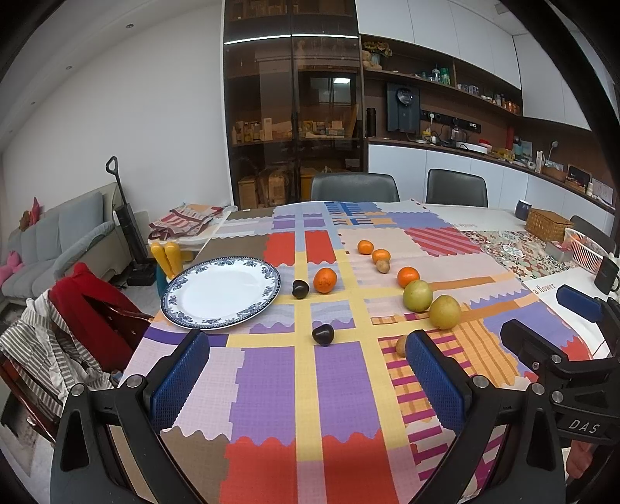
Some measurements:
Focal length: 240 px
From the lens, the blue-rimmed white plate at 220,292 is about 398 mm away.
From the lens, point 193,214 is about 1512 mm away.
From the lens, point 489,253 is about 501 mm away.
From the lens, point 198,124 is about 1423 mm away.
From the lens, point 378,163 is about 1271 mm away.
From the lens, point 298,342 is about 304 mm away.
